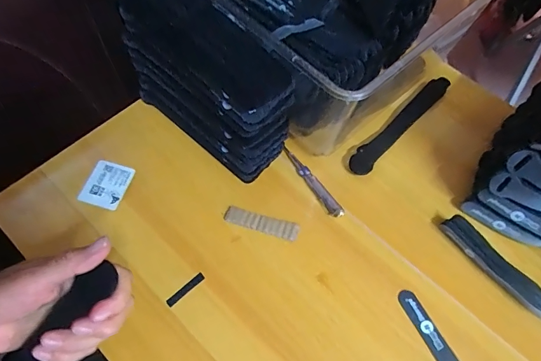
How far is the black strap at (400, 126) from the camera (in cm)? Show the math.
Opposite edges: (444, 77), (351, 173)
Actual size ~ 17.7 cm
Size in pixels = sqrt((444 - 351)**2 + (173 - 77)**2) = 134 px
Focal length ~ 370 px
Depth = focal length * actual size / size in pixels = 370 * 17.7 / 134 = 48.9 cm
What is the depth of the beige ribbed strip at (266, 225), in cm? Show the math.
Opposite edges: (225, 212), (298, 233)
Actual size ~ 8.8 cm
Size in pixels = sqrt((298 - 225)**2 + (233 - 212)**2) = 76 px
Depth = focal length * actual size / size in pixels = 370 * 8.8 / 76 = 42.8 cm
